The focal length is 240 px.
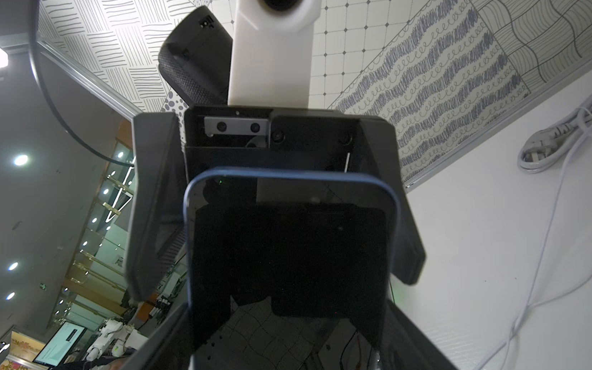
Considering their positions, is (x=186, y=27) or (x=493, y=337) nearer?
(x=186, y=27)

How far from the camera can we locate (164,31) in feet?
1.76

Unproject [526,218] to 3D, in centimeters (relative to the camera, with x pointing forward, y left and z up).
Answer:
(37.8, -34.0, -4.6)

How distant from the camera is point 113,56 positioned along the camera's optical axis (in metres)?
0.58

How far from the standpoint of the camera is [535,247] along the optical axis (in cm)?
35.0

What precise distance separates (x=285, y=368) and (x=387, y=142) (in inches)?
4.13

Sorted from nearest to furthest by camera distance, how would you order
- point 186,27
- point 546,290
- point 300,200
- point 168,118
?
point 300,200 → point 168,118 → point 186,27 → point 546,290

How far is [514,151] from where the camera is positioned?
1.473 feet

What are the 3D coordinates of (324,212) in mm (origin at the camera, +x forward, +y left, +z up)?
(79, -9, -8)

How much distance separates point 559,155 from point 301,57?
1.496 feet

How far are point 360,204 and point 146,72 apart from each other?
0.72 meters

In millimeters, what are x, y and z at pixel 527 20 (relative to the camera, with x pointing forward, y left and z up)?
(470, -436, 289)

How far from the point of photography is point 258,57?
0.415 feet

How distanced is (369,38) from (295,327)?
0.56 meters

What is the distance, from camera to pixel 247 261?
0.08 m

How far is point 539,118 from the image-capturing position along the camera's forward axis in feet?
1.46

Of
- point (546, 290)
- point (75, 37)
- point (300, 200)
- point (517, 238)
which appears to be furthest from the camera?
point (75, 37)

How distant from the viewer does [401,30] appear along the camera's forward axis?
49.4 centimetres

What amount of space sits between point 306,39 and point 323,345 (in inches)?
5.04

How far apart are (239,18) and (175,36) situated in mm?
89

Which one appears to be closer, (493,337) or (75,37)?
(493,337)

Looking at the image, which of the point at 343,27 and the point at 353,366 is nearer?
the point at 353,366

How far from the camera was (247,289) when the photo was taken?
83 mm
